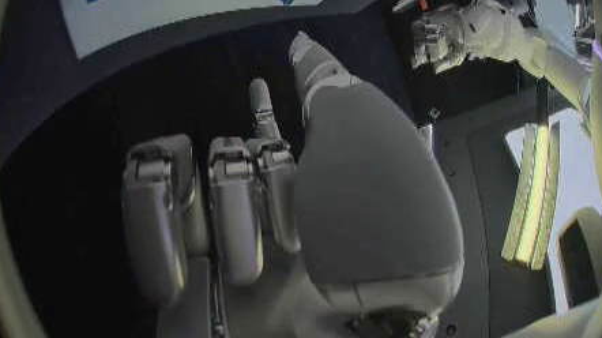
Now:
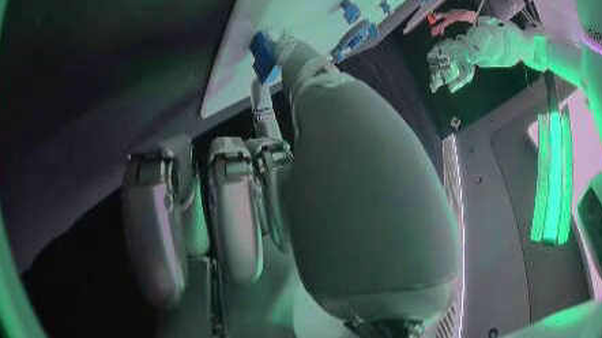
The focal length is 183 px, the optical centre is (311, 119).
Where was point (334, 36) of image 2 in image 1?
out of view
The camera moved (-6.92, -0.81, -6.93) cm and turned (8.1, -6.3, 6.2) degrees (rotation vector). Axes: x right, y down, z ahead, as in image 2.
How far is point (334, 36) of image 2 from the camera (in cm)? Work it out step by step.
Match in image 1: out of view, so can't triangulate
Depth by eye ≈ 24.5 cm
